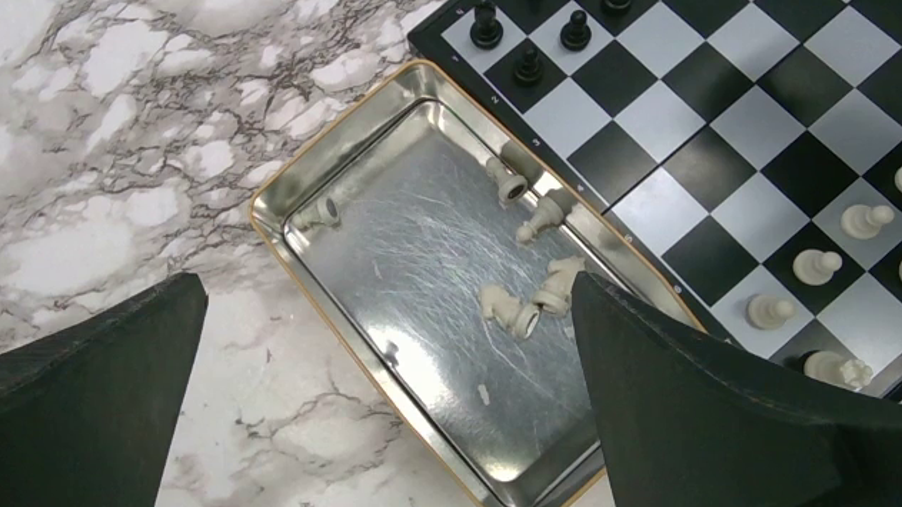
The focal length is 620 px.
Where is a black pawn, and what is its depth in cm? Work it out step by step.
Pixel: (488, 27)
Edge pixels: (486, 0), (486, 49)
Size in pixels = 49 - 0 = 49 px
Physical size: about 2.6 cm
Distance from the camera = focal length * physical size / size in pixels = 620 * 2.6 / 49 = 32.9 cm
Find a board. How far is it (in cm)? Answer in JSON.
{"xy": [795, 63], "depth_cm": 30.0}
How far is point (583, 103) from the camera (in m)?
0.31
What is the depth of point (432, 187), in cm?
32.5
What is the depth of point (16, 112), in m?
0.38
